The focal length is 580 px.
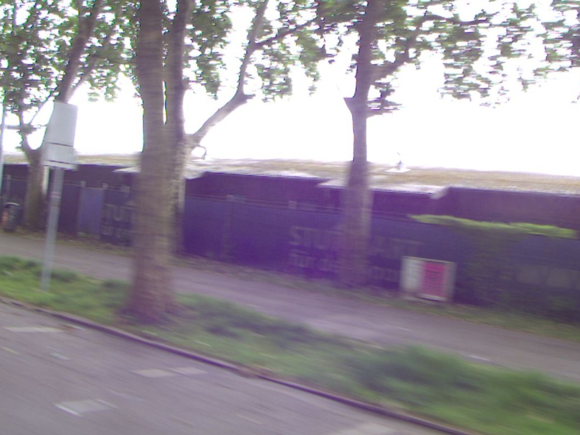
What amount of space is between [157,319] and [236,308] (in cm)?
150

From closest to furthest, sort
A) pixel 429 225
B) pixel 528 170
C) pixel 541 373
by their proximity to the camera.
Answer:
pixel 541 373 < pixel 429 225 < pixel 528 170

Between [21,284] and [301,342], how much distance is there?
6377mm

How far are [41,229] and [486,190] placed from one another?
17.0 metres

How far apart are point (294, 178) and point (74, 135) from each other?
497 inches

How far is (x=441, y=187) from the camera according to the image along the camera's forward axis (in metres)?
19.8

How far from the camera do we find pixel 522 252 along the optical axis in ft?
45.9

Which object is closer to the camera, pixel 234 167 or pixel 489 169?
pixel 489 169

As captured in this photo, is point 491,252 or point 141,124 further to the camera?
point 491,252

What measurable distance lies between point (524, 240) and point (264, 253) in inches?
313

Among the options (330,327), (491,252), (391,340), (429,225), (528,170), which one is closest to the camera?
(391,340)

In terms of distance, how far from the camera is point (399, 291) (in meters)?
15.8

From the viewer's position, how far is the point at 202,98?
21965 millimetres

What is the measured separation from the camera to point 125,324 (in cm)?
915

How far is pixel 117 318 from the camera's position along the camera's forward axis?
9399mm

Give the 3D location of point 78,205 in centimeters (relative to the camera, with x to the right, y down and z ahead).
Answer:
(-857, -43, 2382)

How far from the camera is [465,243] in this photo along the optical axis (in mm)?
14735

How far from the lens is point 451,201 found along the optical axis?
20224 millimetres

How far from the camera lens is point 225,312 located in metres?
9.81

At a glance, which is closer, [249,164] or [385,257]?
[385,257]

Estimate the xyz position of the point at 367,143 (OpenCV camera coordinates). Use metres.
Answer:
(2.04, -1.84, 15.11)

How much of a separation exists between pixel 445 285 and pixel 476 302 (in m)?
1.44

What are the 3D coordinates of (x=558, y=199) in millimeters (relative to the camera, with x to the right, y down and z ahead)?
(8588, -561, 18146)
